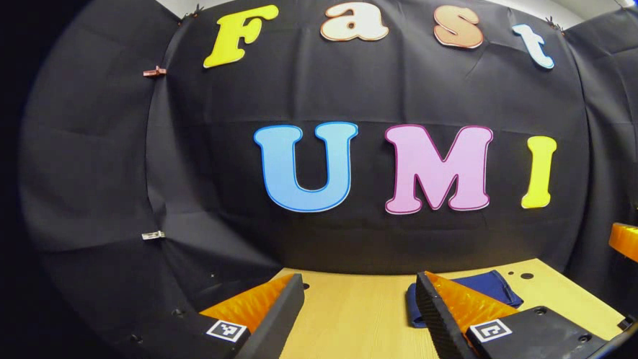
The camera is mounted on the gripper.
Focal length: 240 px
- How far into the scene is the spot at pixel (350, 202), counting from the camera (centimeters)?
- 74.7 cm
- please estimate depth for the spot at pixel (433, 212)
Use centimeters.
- 68.2 cm
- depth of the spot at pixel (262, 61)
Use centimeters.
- 72.8 cm
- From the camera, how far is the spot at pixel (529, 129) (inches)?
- 20.8 in
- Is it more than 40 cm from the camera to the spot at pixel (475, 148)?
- yes
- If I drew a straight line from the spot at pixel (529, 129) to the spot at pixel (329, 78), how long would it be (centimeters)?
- 73.1 cm
